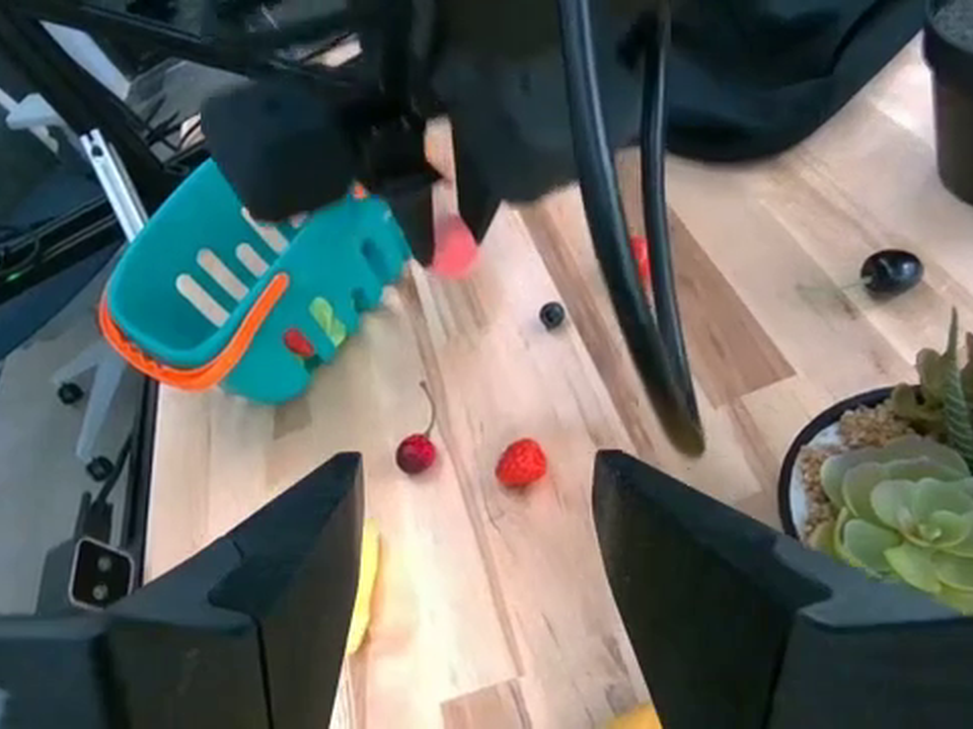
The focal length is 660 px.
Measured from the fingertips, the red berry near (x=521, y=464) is 23.9cm away.
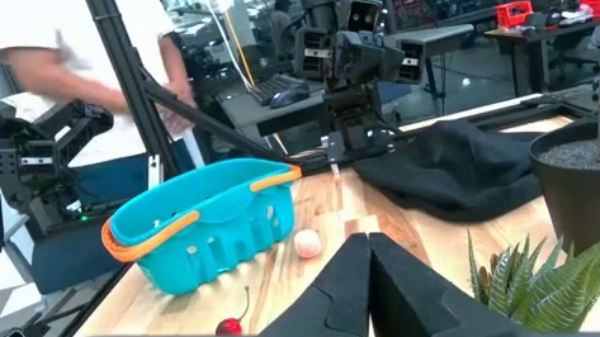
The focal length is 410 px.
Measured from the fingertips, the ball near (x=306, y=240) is 37.9cm away.
